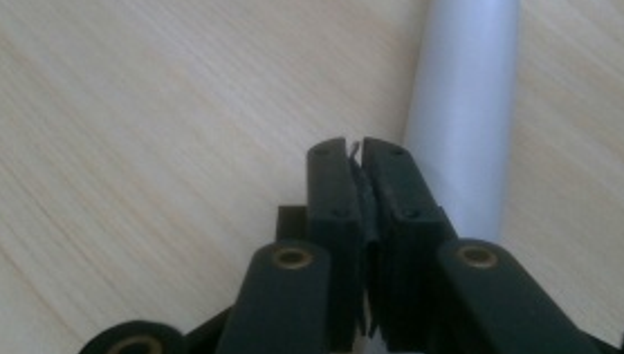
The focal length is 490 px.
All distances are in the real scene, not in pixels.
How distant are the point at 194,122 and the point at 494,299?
0.10m

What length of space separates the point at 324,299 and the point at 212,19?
0.11m

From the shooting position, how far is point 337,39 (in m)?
0.14

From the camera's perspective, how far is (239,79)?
0.14 meters

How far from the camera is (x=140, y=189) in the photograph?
127 millimetres

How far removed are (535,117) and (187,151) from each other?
99 mm

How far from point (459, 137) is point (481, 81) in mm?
18

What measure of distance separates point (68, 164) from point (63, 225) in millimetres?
16

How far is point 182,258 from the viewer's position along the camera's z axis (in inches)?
4.81

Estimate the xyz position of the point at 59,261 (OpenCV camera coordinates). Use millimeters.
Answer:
(-62, 20, 120)

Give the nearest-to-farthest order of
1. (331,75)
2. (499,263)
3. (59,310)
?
1. (499,263)
2. (59,310)
3. (331,75)

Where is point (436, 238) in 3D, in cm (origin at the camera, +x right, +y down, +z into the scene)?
(1.9, 0.9, 7.5)

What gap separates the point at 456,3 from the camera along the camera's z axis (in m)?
0.14

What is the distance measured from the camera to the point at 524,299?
0.203ft

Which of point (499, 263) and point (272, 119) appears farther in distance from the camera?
point (272, 119)

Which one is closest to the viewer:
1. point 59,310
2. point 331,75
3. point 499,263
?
point 499,263

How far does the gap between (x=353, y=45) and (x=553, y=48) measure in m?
0.06

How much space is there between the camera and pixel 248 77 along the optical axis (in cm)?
13.8

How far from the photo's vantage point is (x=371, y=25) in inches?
5.77

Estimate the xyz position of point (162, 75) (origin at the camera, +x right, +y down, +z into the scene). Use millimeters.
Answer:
(-42, -29, 137)

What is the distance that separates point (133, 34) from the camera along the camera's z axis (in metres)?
0.14

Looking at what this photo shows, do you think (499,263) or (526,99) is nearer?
(499,263)
